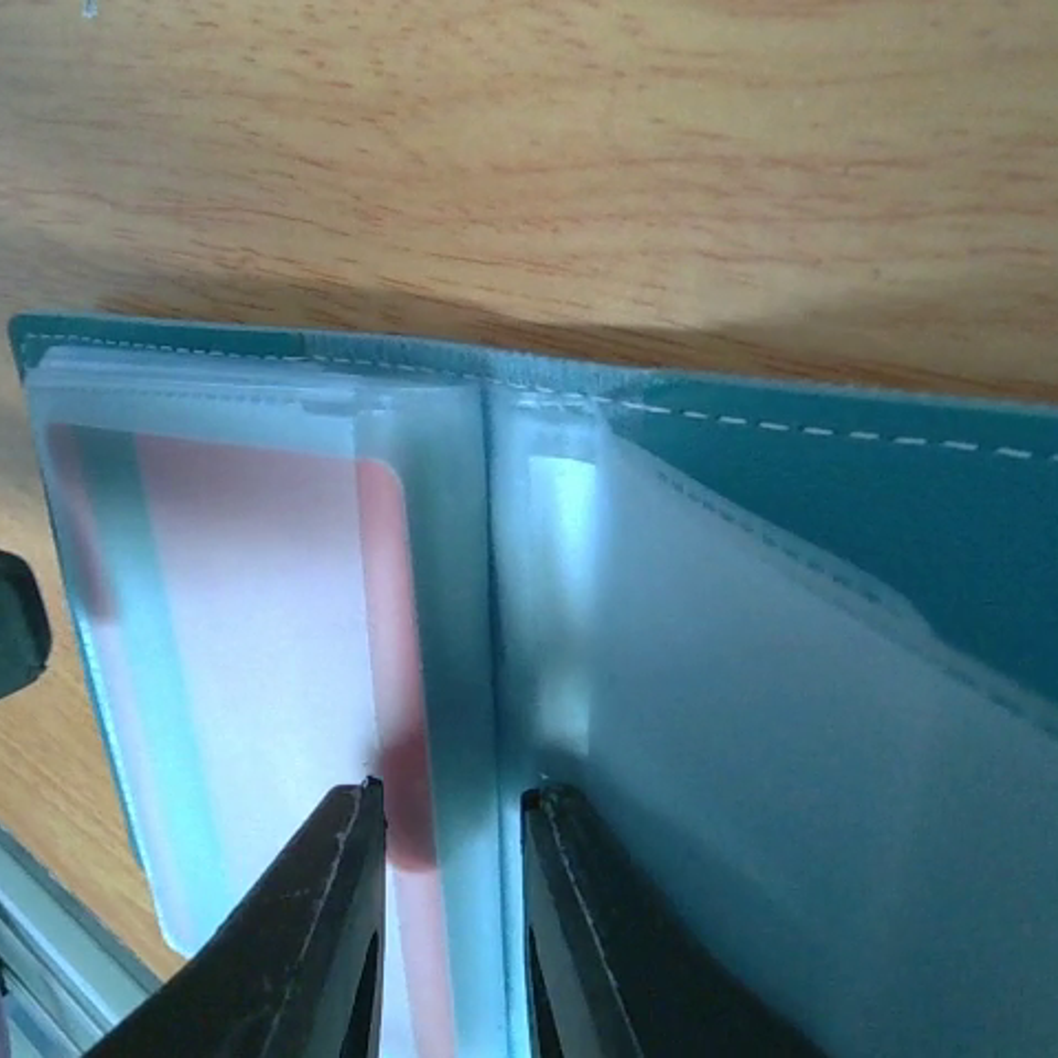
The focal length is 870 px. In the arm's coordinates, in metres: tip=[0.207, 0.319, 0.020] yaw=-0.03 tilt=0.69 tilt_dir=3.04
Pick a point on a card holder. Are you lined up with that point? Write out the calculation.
Card holder: at (829, 640)
Going straight down, the gripper lands at: (453, 829)
Error right in the image ≈ 0.033 m
Error up in the image ≈ 0.033 m
Image right, in the arm's axes = (cos(yaw), sin(yaw)) = (cos(-0.03), sin(-0.03)) = (1.000, -0.030)
Image up, in the arm's axes = (-sin(yaw), cos(yaw)) = (0.030, 1.000)
Move = error right * image right + error up * image up = 0.033 * (1.000, -0.030) + 0.033 * (0.030, 1.000) = (0.034, 0.032) m
Goal = tip + move = (0.207, 0.319) + (0.034, 0.032) = (0.241, 0.351) m
Distance to move = sqrt(0.034^2 + 0.032^2) = 0.047 m
Lined up (within 0.02 m)? 0.047 >= 0.02, so no
